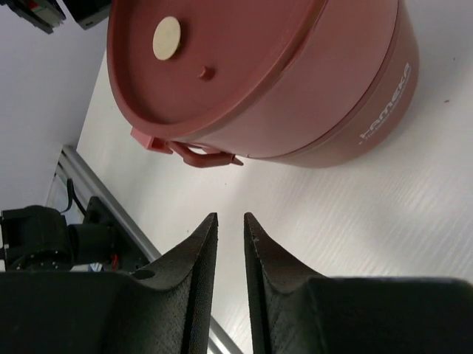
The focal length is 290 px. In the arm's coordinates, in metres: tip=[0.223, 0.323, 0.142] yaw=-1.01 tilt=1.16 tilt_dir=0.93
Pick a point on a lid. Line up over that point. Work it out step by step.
Lid: at (191, 62)
Where the gripper would land: (328, 221)
Error right in the image: about 0.002 m
Error up in the image: about 0.072 m
Image right, in the arm's axes = (cos(yaw), sin(yaw)) = (cos(-1.01), sin(-1.01)) = (0.532, -0.847)
Image up, in the arm's axes = (-sin(yaw), cos(yaw)) = (0.847, 0.532)
Move = error right * image right + error up * image up = 0.002 * (0.532, -0.847) + 0.072 * (0.847, 0.532) = (0.062, 0.037) m
Goal = tip + move = (0.223, 0.323) + (0.062, 0.037) = (0.285, 0.360) m
Length of the move = sqrt(0.062^2 + 0.037^2) = 0.072 m
Lined up already (within 0.02 m)? 0.072 >= 0.02, so no
